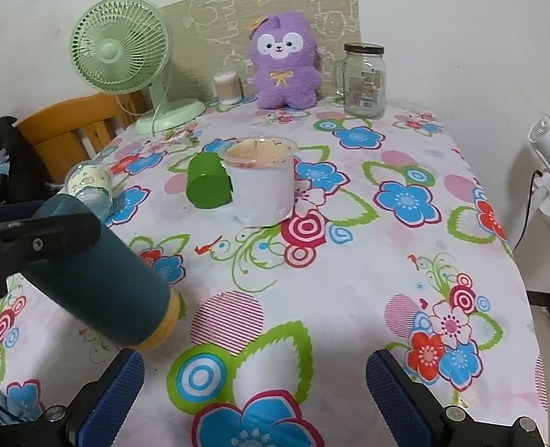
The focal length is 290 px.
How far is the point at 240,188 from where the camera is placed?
0.27m

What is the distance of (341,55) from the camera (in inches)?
22.06

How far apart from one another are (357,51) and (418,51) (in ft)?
0.68

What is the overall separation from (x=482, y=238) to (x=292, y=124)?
0.36m

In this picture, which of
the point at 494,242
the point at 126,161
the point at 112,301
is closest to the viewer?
the point at 112,301

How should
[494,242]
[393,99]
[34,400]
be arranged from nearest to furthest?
[34,400], [494,242], [393,99]

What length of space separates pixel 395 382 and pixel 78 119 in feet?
3.21

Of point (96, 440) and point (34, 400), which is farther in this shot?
point (34, 400)

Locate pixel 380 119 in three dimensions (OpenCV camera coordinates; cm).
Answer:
(19.8, -20.0, 50.0)

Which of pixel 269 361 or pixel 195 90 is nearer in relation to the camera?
pixel 269 361

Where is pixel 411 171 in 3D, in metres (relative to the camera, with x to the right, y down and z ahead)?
(0.183, -0.075, 0.358)

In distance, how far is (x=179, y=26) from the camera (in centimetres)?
55.9

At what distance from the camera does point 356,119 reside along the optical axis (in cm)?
50.2

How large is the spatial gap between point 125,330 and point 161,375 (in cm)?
6.1

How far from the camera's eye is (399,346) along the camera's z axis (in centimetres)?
18.4

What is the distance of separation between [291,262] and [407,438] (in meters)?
0.20

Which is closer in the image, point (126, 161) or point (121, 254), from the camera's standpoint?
point (121, 254)

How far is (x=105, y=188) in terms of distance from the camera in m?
0.33

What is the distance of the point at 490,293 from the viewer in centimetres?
20.7

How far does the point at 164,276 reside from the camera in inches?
10.22

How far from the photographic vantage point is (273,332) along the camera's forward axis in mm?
205

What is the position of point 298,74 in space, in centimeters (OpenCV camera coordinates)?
(4.9, -29.4, 51.9)

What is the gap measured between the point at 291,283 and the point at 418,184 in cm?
21.9
